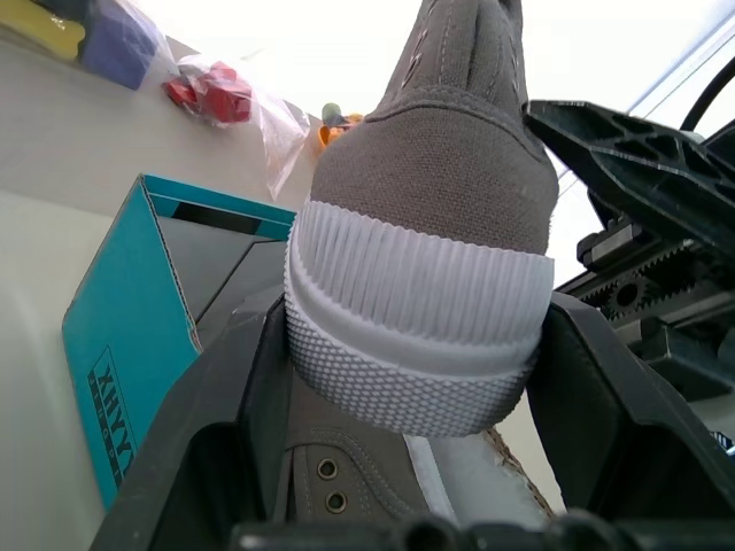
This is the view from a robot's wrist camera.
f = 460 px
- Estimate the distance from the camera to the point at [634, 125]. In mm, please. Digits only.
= 108
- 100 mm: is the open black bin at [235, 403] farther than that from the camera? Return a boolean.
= no open black bin in view
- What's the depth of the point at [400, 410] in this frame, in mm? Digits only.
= 75
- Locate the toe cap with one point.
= [424, 288]
